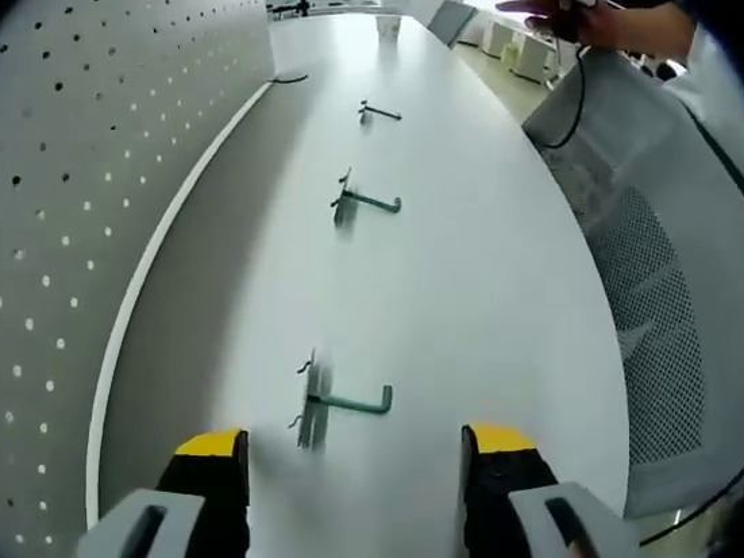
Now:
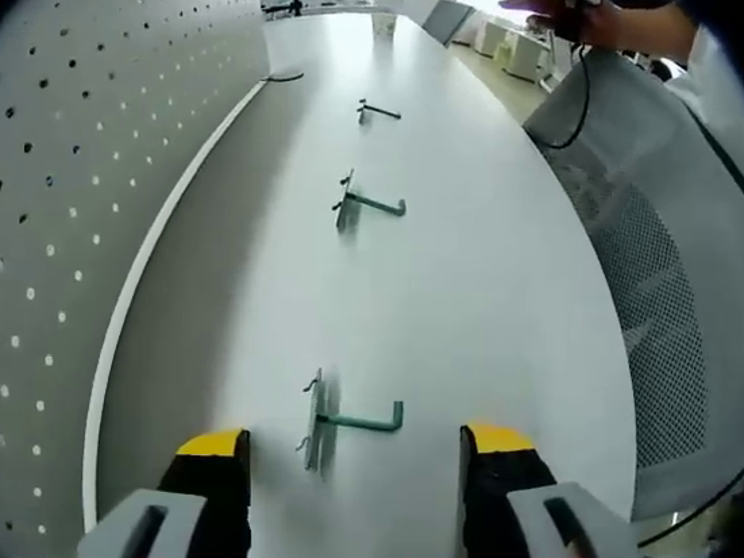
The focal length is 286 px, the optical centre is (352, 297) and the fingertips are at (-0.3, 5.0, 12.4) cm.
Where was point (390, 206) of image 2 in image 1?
[387, 203]
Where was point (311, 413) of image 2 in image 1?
[304, 392]
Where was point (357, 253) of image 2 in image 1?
[353, 248]
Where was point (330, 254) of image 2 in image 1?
[327, 249]
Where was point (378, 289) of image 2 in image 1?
[372, 282]
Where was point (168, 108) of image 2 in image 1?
[176, 109]
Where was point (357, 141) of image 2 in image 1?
[357, 141]
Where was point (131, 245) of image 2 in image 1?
[141, 238]
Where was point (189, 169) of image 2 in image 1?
[195, 170]
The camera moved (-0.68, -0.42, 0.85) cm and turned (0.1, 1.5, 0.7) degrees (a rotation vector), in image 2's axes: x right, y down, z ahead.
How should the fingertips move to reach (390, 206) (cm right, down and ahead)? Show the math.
Match in image 1: (387, 203)
Lens distortion: small
Corrected for the turn = (387, 203) rotated by (-0.1, -1.5, -0.7) degrees = (378, 203)
Disparity in x = 378 - 390 = -12 px
Pixels from centre = 378 - 352 = 26 px
Depth = (focal length · move right - pixels from centre · move ahead) / disparity = (286 · (-0.68) - 26 · 0.85) / (-12) = (-194.48 - 22.1) / (-12) = -216.58 / (-12) = 18.0 cm
Right of the camera ≈ 2.5 cm
Down from the camera ≈ -6.0 cm
From the fingertips = (right, down, depth) - fingertips = (2.5, -6.0, 18.0) - (-0.3, 5.0, 12.4) = (2.8, -11.0, 5.6) cm
Would closing now pinch that exact spot? no
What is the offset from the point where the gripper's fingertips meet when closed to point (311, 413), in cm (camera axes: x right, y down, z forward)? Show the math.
Match in image 1: (304, 392)
Lens distortion: too large to triangulate
Estimated depth ≈ 11.7 cm
Right of the camera ≈ -1.8 cm
Down from the camera ≈ 5.1 cm
From the fingertips = (right, down, depth) - fingertips = (-1.8, 5.1, 11.7) - (-0.3, 5.0, 12.4) = (-1.5, 0.1, -0.7) cm
Would closing now pinch that exact spot? yes
